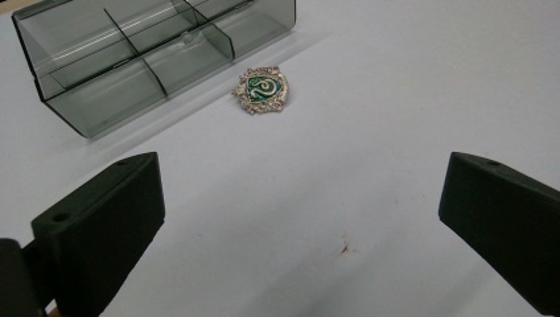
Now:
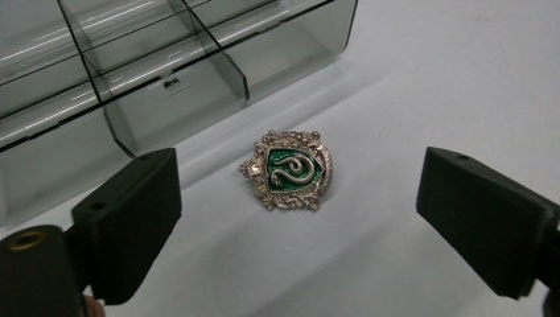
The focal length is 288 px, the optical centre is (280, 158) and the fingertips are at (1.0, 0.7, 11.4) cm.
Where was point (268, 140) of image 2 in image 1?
[247, 73]
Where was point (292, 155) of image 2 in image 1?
[262, 79]
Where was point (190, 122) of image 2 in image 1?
[199, 71]
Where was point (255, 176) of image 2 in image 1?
[241, 95]
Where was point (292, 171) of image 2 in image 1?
[263, 89]
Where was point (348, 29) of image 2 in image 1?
[293, 9]
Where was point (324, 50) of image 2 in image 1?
[281, 26]
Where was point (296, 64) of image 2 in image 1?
[264, 35]
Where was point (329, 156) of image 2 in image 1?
[286, 79]
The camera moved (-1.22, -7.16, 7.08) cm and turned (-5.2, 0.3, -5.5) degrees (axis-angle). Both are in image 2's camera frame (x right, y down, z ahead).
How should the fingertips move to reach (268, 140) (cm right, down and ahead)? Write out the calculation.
Match in image 1: (247, 73)
Lens distortion: small
Without the rotation = (247, 73) rotated by (5.2, -0.3, 5.5) degrees = (254, 41)
Shift in y = 41 - 140 = -99 px
Pixels from centre = 41 - 158 = -117 px
Depth = (focal length * move down - pixels from centre * move ahead) / shift = (288 * (-7.16) - (-117) * 7.08) / (-99) = (-2062.08 - (-828.36)) / (-99) = -1233.72 / (-99) = 12.5 cm
Right of the camera = (x - centre x) * depth / focal length = (268 - 280) * 12.5 / 288 = -0.5 cm
Down from the camera = (y - centre y) * depth / focal length = (140 - 158) * 12.5 / 288 = -0.8 cm
Offset = (right, down, depth) - fingertips = (-0.5, -0.8, 12.5) - (1.0, 0.7, 11.4) = (-1.5, -1.5, 1.1) cm
Between the fingers? maybe
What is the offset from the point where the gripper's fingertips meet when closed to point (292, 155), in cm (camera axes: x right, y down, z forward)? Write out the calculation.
Match in image 1: (262, 79)
Lens distortion: small
Without the rotation = (262, 79) rotated by (5.2, -0.3, 5.5) degrees = (269, 49)
Shift in y = 49 - 155 = -106 px
Pixels from centre = 49 - 158 = -109 px
Depth = (focal length * move down - pixels from centre * move ahead) / shift = (288 * (-7.16) - (-109) * 7.08) / (-106) = (-2062.08 - (-771.72)) / (-106) = -1290.36 / (-106) = 12.2 cm
Right of the camera = (x - centre x) * depth / focal length = (292 - 280) * 12.2 / 288 = 0.5 cm
Down from the camera = (y - centre y) * depth / focal length = (155 - 158) * 12.2 / 288 = -0.1 cm
Offset = (right, down, depth) - fingertips = (0.5, -0.1, 12.2) - (1.0, 0.7, 11.4) = (-0.5, -0.8, 0.8) cm
Between the fingers? maybe
